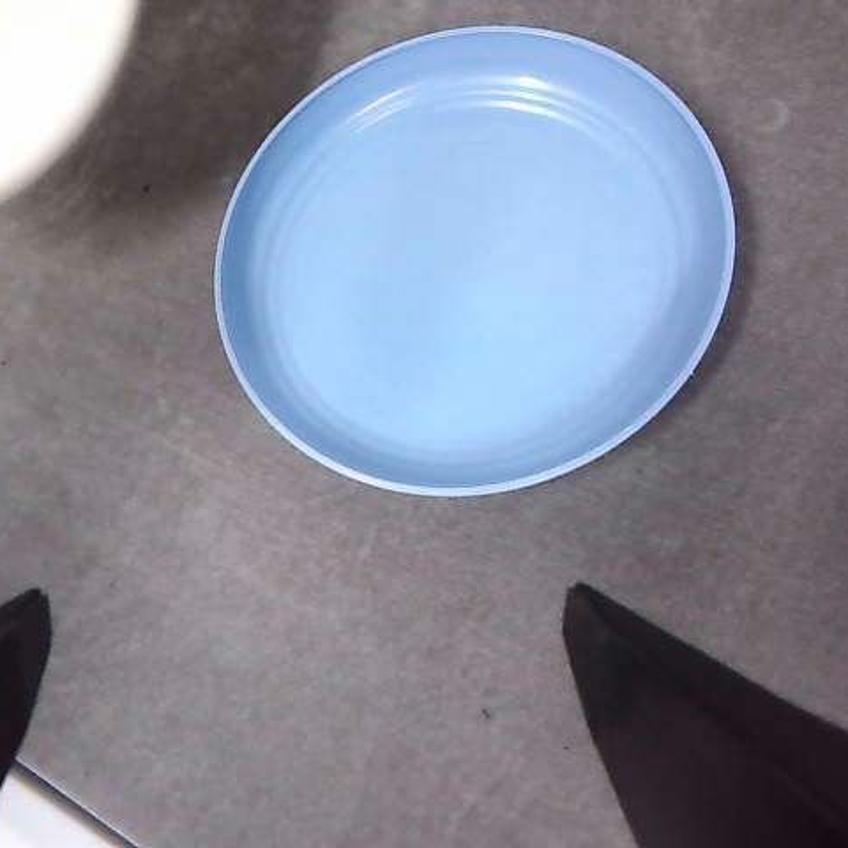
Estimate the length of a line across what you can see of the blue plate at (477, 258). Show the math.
True span ~ 19.9 cm
Opposite edges: (216, 261), (734, 261)
Apparent span = 734 - 216 = 518 px
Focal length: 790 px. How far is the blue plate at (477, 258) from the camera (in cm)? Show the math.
Depth = focal length * true span / apparent span = 790 * 19.9 / 518 = 30.3 cm
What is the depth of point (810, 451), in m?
0.284
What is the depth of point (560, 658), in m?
0.287
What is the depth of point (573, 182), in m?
0.330
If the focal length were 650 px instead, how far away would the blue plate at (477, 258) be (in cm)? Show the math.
Depth = focal length * true span / apparent span = 650 * 19.9 / 518 = 25.0 cm
